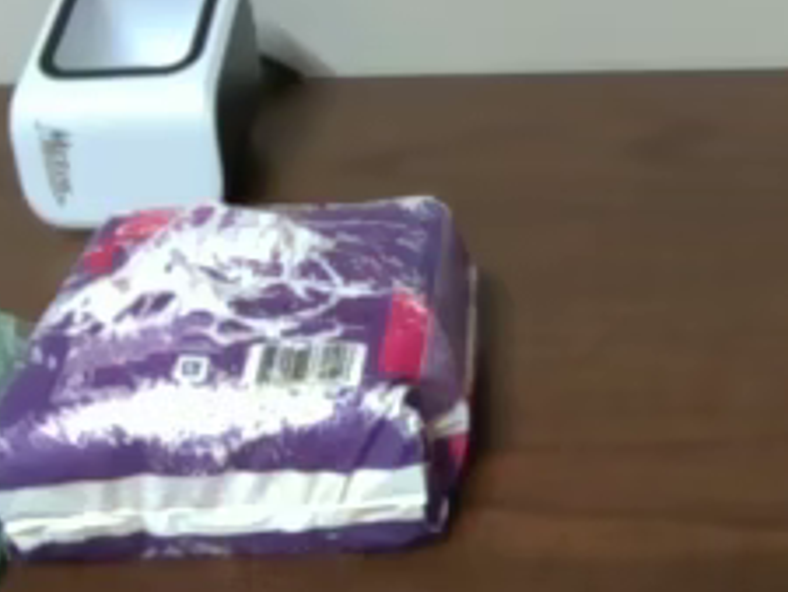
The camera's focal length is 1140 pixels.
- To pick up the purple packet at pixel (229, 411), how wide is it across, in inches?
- 5.1 inches
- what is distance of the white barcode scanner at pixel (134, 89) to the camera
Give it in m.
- 0.470 metres
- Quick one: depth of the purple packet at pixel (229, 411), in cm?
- 30.2 centimetres
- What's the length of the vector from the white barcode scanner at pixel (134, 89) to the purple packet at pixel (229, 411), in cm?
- 22.0 centimetres
